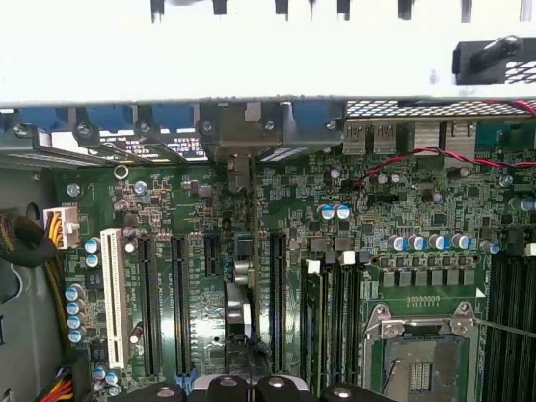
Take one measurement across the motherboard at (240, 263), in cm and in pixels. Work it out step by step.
Real size ≈ 27.5 cm
Edges: (64, 253), (491, 279)
Size in pixels = √((491 − 64)² + (279 − 253)²) = 428 px
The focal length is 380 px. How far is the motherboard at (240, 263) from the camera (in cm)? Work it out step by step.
Distance = focal length × real size ÷ size in pixels = 380 × 27.5 ÷ 428 = 24.4 cm
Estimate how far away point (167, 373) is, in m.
0.248
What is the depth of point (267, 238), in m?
0.238
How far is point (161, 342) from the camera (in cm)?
24.4
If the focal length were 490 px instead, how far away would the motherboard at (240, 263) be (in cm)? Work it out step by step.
Distance = focal length × real size ÷ size in pixels = 490 × 27.5 ÷ 428 = 31.5 cm
